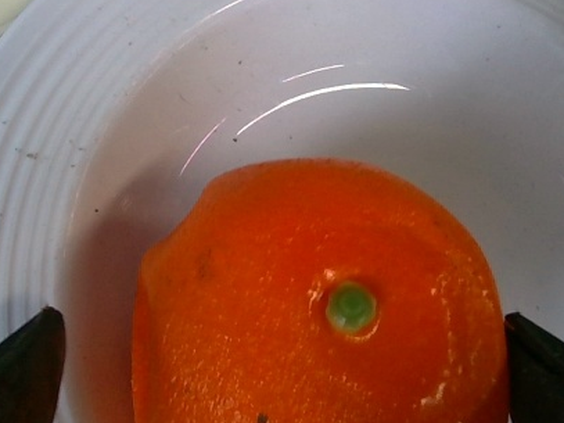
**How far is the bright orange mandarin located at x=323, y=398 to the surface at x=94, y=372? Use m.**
0.053 m

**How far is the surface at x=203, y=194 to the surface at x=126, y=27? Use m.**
0.053 m

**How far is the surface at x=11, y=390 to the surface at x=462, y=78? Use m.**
0.142 m

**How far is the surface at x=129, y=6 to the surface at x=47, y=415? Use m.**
0.093 m

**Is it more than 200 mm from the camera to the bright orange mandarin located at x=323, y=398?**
No

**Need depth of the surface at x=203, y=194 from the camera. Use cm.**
10.4 cm

